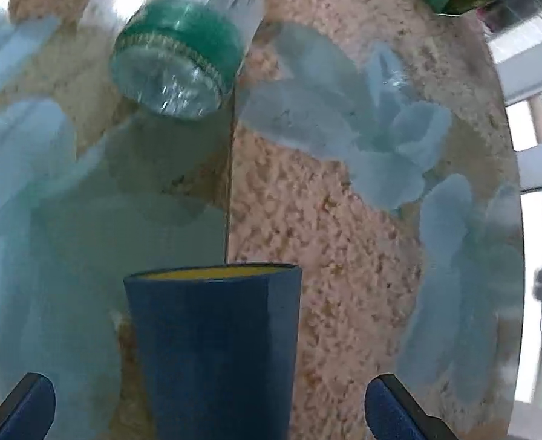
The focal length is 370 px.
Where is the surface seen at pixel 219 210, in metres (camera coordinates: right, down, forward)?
(-0.028, -0.006, 0.205)

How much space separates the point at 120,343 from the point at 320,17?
0.896ft

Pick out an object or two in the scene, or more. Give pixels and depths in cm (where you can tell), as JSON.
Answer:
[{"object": "green band", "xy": [187, 45]}, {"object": "flower-patterned table", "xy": [344, 263], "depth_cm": 23.2}, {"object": "dark blue cup", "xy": [216, 388], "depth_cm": 12.7}]

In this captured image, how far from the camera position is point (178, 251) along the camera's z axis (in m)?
0.193

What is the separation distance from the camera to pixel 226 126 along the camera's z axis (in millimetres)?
216

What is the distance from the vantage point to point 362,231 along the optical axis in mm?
242

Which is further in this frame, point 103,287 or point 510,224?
point 510,224

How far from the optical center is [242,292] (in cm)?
12.6

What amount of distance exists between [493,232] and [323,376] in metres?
0.221

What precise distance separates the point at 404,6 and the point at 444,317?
29.6cm

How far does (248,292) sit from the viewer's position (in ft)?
0.416

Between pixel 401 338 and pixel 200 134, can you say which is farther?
pixel 401 338

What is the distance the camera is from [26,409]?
7.4cm

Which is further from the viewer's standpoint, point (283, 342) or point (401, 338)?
point (401, 338)

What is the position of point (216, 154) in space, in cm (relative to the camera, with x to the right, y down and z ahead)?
(-3.1, -3.8, 21.0)

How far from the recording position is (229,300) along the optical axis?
0.410 feet

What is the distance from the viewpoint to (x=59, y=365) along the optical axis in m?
0.157

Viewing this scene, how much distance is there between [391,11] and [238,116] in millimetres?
216
